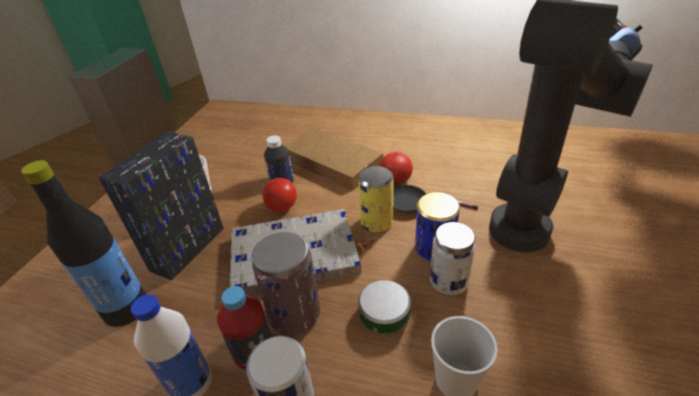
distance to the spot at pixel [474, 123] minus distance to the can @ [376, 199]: 37.2 centimeters.
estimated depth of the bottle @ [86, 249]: 60.2 centimeters.
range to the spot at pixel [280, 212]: 91.1 centimeters.
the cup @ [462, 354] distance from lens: 60.5 centimeters.
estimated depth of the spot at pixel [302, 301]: 62.8 centimeters.
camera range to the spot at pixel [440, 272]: 68.6 centimeters.
